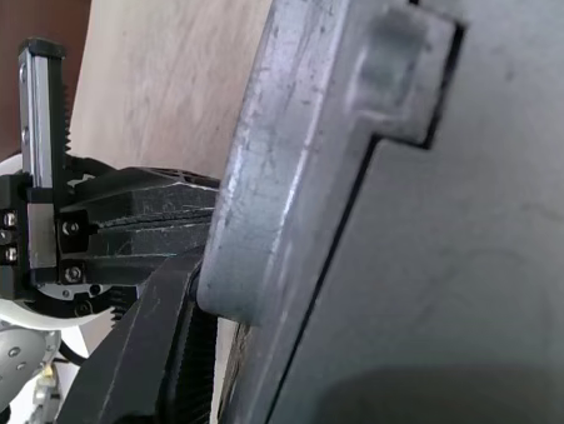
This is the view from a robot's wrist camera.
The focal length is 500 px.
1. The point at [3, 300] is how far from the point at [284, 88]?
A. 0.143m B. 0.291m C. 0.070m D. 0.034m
A.
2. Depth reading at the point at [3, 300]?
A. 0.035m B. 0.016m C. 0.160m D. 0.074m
C.
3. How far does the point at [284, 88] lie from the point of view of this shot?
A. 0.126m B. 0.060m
B.
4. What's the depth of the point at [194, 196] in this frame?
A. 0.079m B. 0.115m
B.
